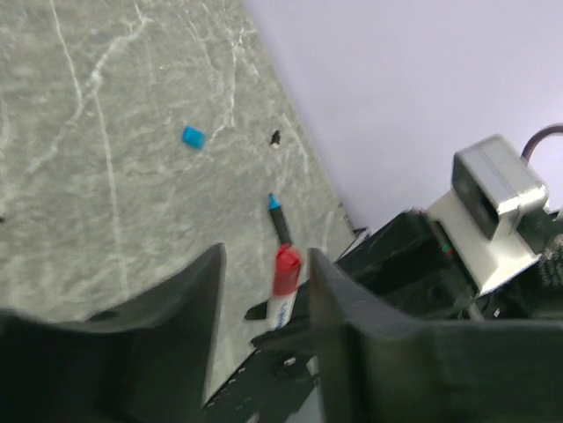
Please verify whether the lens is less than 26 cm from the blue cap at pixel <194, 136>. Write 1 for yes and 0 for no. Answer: 0
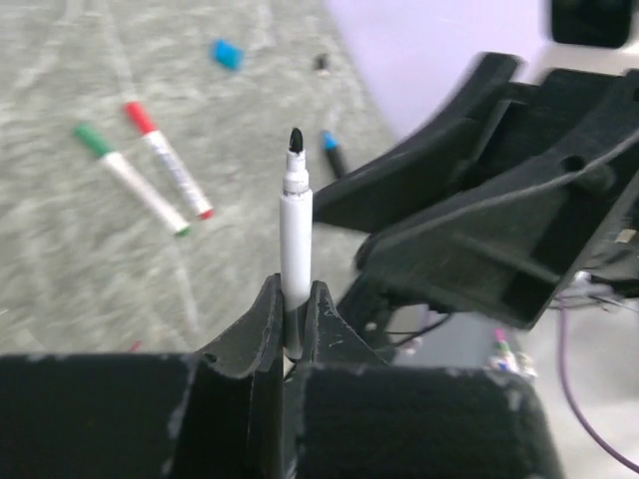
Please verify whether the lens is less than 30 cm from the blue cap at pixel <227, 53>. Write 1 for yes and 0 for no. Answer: 0
